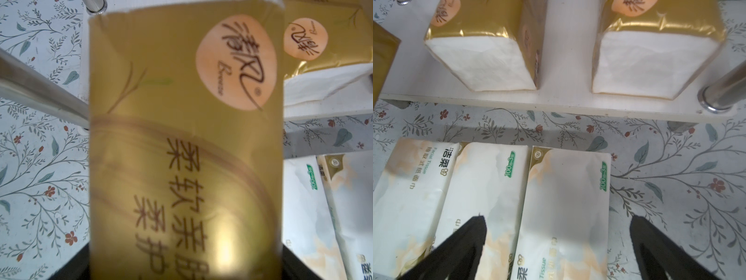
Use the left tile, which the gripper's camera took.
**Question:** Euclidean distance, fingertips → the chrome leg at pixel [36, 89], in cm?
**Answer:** 14.2

